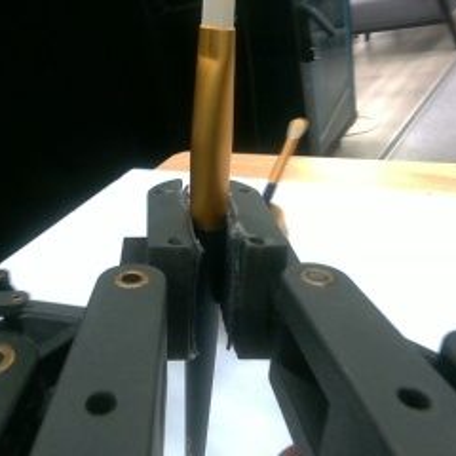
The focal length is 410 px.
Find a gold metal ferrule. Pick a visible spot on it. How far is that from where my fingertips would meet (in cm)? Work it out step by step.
Where the fingertips would meet: pixel (203, 251), depth ≈ 11.2 cm
Gold metal ferrule: pixel (211, 135), depth ≈ 9.1 cm
Ahead = object depth - fingertip depth = 9.1 - 11.2 = -2.1 cm
Right of the fingertips ≈ 0.0 cm
Down from the fingertips ≈ -2.7 cm
Total distance = √(ahead² + right² + down²) = √((-2.1)² + 0.0² + (-2.7)²) = 3.4 cm
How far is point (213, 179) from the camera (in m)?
0.093
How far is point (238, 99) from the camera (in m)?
1.406
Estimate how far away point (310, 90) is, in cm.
151.3
